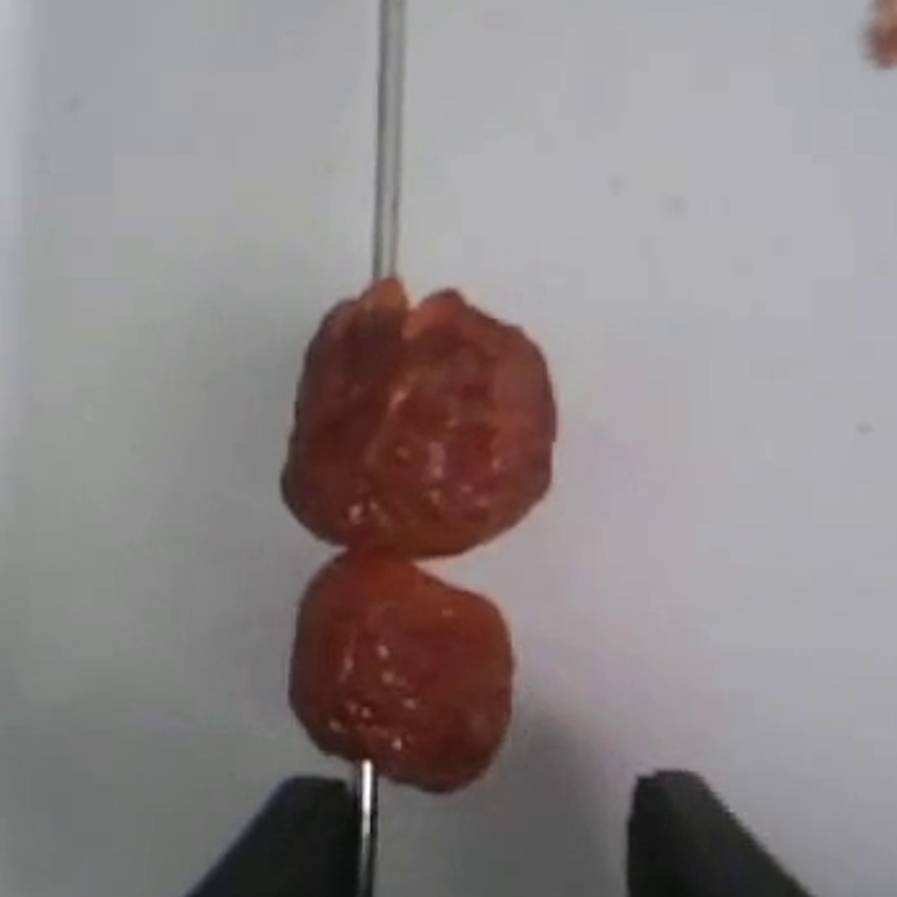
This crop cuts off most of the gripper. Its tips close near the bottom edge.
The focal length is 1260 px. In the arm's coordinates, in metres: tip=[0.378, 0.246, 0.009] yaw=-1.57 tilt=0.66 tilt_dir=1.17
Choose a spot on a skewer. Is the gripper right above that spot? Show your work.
Skewer: pixel (389, 237)
Where the gripper would land: (624, 795)
Offset right in the image ~ -0.037 m
Offset up in the image ~ 0.063 m
Image right, in the arm's axes = (cos(yaw), sin(yaw)) = (cos(-1.57), sin(-1.57)) = (0.001, -1.000)
Image up, in the arm's axes = (-sin(yaw), cos(yaw)) = (1.000, 0.001)
Move = offset right * image right + offset up * image up = -0.037 * (0.001, -1.000) + 0.063 * (1.000, 0.001) = (0.063, 0.037) m
Target = tip + move = (0.378, 0.246) + (0.063, 0.037) = (0.441, 0.283) m
Length of the move = sqrt(0.063**2 + 0.037**2) = 0.073 m
Lined up (within 0.02 m)? 0.073 >= 0.02, so no
